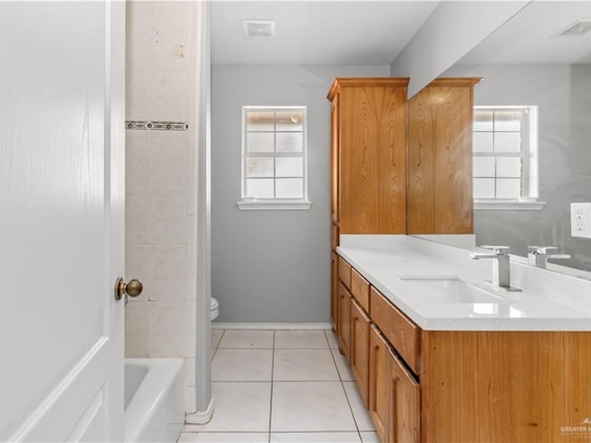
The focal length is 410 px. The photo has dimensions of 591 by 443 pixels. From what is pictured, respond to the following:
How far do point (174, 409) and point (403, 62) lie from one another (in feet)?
10.1

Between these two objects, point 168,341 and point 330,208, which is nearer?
point 168,341

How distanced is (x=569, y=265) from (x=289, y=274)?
2.59 metres

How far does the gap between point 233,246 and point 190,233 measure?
5.80ft

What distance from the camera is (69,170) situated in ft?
2.48

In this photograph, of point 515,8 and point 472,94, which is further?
point 472,94

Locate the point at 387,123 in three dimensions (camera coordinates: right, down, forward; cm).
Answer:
(73, -78, 328)

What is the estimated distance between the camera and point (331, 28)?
309 centimetres

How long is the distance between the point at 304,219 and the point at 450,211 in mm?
1573

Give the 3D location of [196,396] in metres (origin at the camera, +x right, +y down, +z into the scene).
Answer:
(-0.51, 0.90, 2.10)

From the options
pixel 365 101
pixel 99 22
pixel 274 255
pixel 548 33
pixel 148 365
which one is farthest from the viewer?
pixel 274 255

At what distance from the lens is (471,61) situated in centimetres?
222

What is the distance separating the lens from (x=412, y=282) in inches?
78.4

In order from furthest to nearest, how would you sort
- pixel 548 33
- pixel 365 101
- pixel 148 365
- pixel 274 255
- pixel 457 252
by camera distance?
pixel 274 255 → pixel 365 101 → pixel 457 252 → pixel 148 365 → pixel 548 33

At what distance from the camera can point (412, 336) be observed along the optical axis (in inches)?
54.0

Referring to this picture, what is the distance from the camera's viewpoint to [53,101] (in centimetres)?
71

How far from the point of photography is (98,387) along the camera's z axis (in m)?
0.91

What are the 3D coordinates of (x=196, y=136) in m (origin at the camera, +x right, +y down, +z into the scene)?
(-0.50, -0.43, 2.06)

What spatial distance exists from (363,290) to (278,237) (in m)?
1.69

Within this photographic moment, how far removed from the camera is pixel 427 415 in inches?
50.2

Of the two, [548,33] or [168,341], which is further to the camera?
[168,341]

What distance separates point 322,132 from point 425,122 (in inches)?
45.3

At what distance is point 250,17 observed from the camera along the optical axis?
9.50 feet
